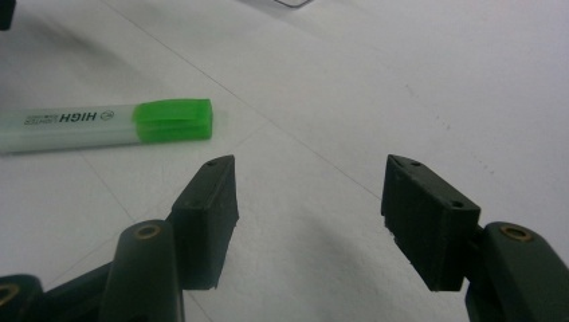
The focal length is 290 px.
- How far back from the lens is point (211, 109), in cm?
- It's about 17.1 cm away.
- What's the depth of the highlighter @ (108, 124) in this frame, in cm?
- About 15.9 cm.
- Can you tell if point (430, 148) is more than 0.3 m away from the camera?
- No
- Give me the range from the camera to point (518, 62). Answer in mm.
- It's 216 mm away.
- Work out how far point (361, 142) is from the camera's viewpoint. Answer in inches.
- About 6.7 in.
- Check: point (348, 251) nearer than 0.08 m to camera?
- No
